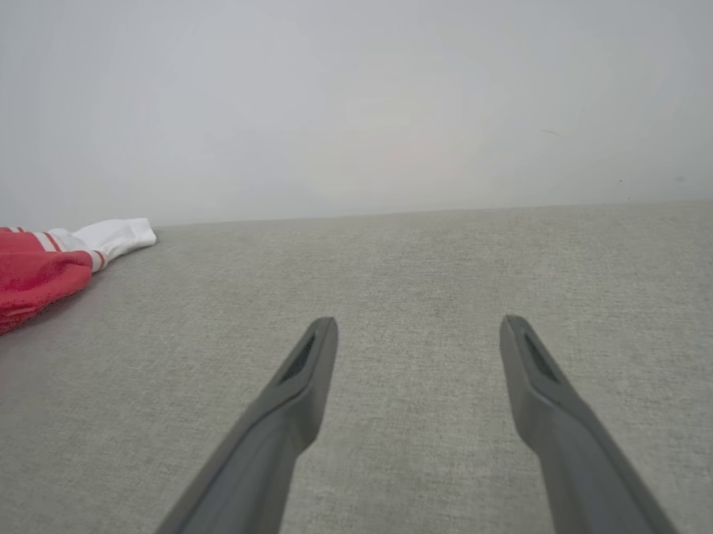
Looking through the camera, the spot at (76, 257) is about 356 mm away.
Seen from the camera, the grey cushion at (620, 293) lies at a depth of 207 mm.
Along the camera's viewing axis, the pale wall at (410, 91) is 455 mm out.
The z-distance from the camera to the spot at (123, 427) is 218 mm.
